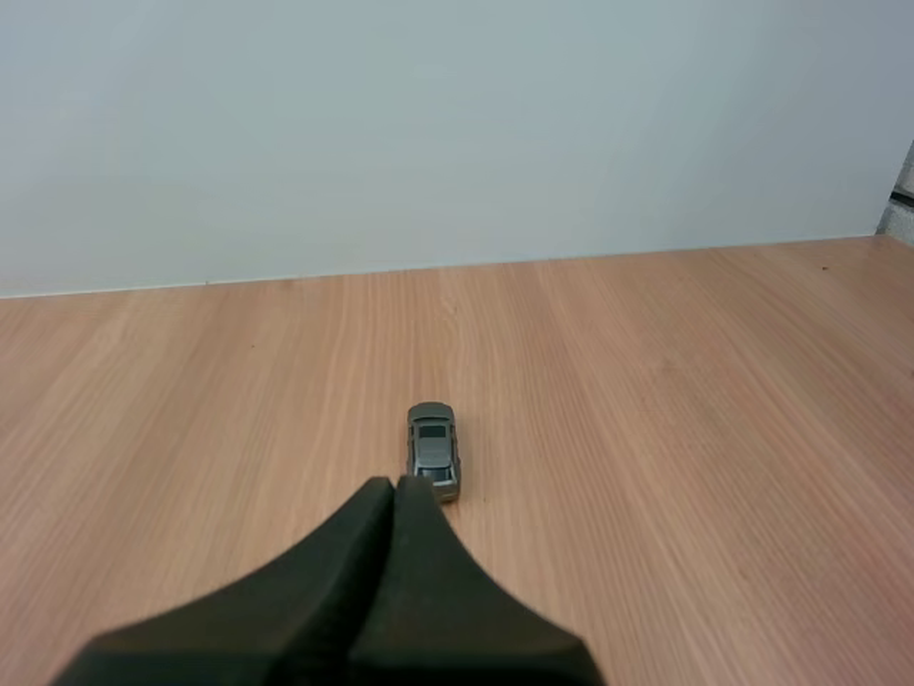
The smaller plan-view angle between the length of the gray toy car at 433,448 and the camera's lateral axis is 84°.
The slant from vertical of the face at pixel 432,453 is 87°.
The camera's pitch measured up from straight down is 56°.
